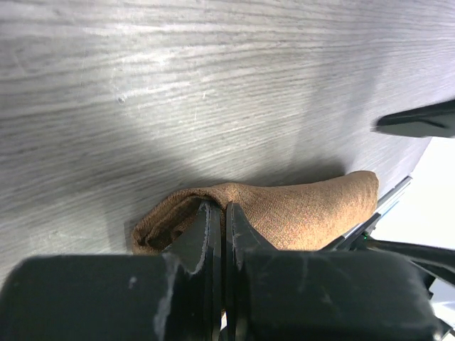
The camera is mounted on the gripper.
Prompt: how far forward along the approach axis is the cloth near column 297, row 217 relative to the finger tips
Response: 0.9 centimetres.

